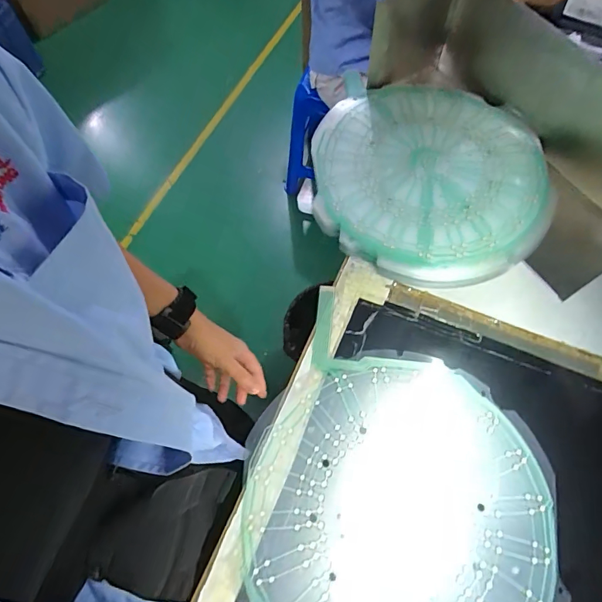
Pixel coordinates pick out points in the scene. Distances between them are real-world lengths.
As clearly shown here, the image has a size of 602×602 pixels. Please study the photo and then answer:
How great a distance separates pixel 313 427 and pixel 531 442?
0.264 meters

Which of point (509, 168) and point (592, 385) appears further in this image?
point (509, 168)

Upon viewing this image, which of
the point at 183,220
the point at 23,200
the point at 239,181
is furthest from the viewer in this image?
the point at 183,220

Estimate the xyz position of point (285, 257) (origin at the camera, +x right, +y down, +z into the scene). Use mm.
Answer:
(-63, -180, 1726)

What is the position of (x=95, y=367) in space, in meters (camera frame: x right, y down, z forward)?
(-0.096, 0.031, 0.199)

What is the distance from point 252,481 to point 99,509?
0.223 meters

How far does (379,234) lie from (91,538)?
476mm

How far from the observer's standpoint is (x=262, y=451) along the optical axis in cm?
50.0

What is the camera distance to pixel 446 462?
489 millimetres

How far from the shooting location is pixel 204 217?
6.712 ft

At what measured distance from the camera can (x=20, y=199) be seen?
228 millimetres

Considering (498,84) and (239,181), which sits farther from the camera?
(239,181)

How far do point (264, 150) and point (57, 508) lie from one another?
171.9 cm

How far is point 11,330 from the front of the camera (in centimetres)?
18.3

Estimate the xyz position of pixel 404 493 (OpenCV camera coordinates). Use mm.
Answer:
(118, 220, 475)

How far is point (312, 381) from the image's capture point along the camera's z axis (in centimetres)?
53.4

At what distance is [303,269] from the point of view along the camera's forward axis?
5.403ft

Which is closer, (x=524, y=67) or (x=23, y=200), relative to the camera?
(x=23, y=200)

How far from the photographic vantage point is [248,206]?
188.4cm

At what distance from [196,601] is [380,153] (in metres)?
0.637

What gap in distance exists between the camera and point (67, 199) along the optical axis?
251 mm

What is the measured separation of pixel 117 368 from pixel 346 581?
1.242 feet

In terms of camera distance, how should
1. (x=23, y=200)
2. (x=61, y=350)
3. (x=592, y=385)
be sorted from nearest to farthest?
(x=61, y=350)
(x=23, y=200)
(x=592, y=385)
